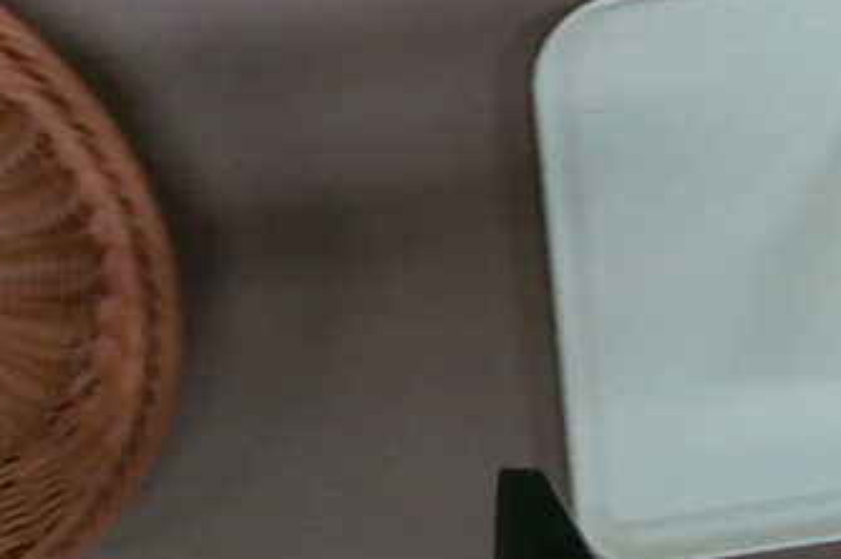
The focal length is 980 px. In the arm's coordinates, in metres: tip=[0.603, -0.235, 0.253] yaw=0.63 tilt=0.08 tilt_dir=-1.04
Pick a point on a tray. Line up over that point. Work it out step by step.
Tray: at (711, 308)
Spot straight below the gripper: (260, 148)
Error right in the picture ~ 0.195 m
Error up in the picture ~ -0.074 m
Picture right, in the arm's axes = (cos(yaw), sin(yaw)) = (cos(0.63), sin(0.63)) = (0.808, 0.589)
Picture up, in the arm's axes = (-sin(yaw), cos(yaw)) = (-0.589, 0.808)
Move = error right * picture right + error up * picture up = 0.195 * (0.808, 0.589) + (-0.074) * (-0.589, 0.808) = (0.201, 0.055) m
Goal = tip + move = (0.603, -0.235) + (0.201, 0.055) = (0.804, -0.180) m
Length of the move = sqrt(0.201**2 + 0.055**2) = 0.208 m
Lined up before moving (within 0.02 m)? 0.208 >= 0.02, so no
